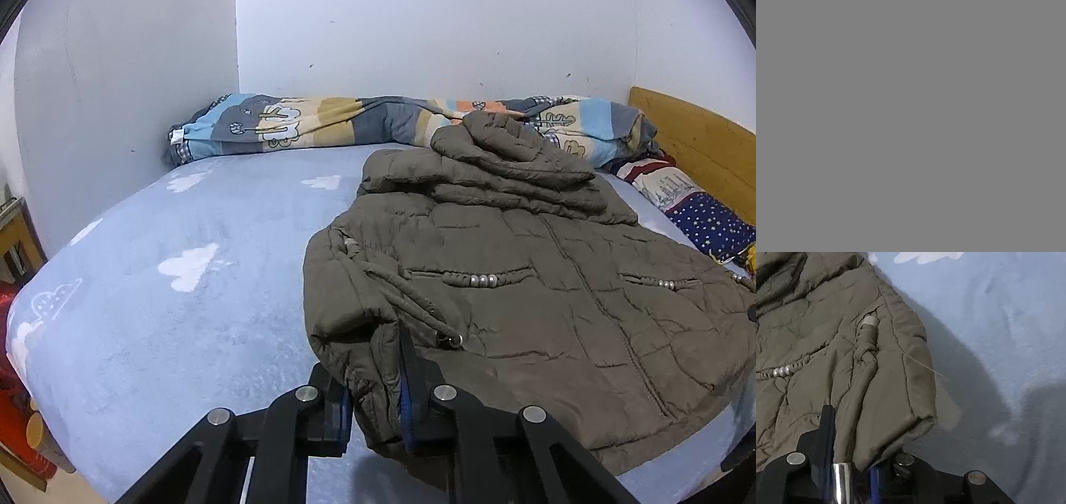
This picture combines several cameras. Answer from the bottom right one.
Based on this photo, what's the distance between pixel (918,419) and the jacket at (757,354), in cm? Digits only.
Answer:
28.3
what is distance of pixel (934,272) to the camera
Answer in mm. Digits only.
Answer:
342
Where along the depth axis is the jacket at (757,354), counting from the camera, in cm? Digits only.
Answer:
27.1
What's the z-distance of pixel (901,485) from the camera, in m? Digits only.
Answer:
0.076
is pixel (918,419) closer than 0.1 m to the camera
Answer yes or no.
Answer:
Yes
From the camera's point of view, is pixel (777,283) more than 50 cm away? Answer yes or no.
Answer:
No
